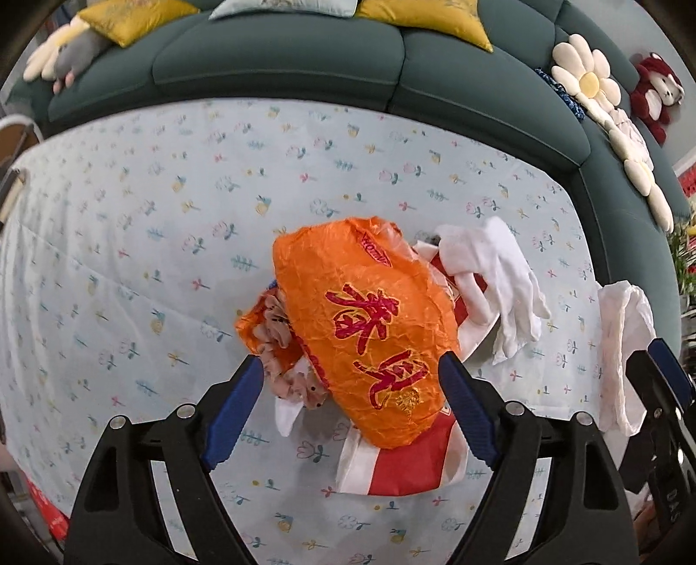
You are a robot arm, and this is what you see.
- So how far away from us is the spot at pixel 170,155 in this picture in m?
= 0.23
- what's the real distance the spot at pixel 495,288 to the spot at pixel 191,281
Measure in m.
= 0.24
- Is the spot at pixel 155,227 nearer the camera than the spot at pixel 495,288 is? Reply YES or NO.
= NO
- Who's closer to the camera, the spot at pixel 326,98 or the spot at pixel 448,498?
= spot at pixel 448,498
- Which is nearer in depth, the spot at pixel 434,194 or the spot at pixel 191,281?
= spot at pixel 191,281
